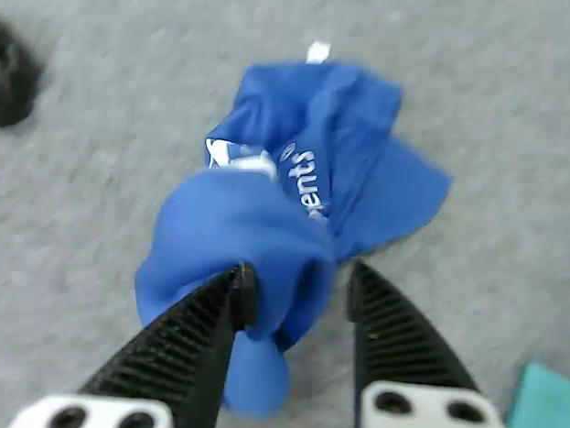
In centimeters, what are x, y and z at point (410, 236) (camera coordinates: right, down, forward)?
(10.3, 1.9, 34.5)

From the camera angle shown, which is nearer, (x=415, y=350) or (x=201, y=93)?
(x=415, y=350)

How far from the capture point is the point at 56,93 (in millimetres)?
298

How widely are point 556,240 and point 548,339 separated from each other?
0.278 ft

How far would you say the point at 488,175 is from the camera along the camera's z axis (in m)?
0.36

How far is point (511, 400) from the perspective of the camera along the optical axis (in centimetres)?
35.0

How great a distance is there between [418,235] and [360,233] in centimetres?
5.0

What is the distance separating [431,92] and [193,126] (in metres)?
0.20

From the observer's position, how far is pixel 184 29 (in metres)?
0.32

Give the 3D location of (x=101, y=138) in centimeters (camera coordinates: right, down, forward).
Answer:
(-13.5, -5.5, 30.2)

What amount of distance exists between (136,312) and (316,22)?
0.27 meters

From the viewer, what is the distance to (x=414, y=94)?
1.174 ft

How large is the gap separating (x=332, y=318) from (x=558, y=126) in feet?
0.89

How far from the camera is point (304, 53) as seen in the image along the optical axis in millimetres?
341

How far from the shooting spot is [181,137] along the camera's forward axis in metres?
0.31

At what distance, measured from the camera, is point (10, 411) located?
274 millimetres

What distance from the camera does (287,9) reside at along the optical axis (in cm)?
34.2

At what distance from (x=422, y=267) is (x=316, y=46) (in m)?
0.20

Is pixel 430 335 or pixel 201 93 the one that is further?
pixel 201 93

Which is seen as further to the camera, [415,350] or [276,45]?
[276,45]

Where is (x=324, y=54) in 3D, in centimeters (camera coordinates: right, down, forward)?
(3.2, -13.2, 34.4)
